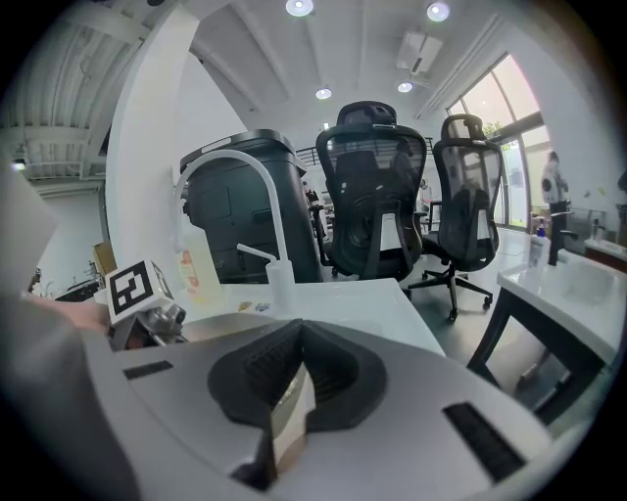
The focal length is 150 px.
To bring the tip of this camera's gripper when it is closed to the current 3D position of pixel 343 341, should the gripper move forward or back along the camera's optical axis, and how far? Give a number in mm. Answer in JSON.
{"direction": "back", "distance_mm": 35}

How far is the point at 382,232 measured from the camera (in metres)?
0.59

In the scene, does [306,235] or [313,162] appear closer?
[306,235]

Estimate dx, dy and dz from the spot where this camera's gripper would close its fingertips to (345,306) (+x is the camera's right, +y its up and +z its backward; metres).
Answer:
(0.086, -0.068, -0.190)

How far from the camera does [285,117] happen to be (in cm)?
403.5

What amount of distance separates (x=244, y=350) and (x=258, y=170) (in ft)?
0.93

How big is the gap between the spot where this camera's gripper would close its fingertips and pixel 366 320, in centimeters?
20.2

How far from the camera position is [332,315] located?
28.2 cm

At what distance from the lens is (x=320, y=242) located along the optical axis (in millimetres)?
905

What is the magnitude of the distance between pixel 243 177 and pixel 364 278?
646 mm

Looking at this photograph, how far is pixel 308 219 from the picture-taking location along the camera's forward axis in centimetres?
63.0

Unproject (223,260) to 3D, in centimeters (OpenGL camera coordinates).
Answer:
(-35.0, -4.7, -56.7)

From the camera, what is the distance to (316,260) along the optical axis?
67.7cm

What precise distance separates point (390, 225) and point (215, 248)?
2.452 feet

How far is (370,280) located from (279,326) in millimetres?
309

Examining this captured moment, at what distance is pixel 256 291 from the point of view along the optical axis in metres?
0.40

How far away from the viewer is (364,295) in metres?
0.31

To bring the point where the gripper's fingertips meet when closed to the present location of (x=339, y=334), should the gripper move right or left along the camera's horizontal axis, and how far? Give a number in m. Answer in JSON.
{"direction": "right", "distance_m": 0.026}

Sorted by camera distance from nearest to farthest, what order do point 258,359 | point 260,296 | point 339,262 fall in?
1. point 258,359
2. point 260,296
3. point 339,262

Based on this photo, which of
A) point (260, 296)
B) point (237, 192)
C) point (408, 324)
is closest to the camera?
point (408, 324)

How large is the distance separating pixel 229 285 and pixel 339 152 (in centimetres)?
63.8

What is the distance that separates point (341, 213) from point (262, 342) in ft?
2.10

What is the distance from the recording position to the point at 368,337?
7.4 centimetres

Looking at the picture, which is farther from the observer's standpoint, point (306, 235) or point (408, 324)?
point (306, 235)

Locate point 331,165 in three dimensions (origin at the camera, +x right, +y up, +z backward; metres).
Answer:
(0.095, 0.341, -0.551)

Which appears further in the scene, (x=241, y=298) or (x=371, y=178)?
(x=371, y=178)

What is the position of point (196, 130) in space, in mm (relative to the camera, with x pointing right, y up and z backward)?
(-1320, 1410, -1209)
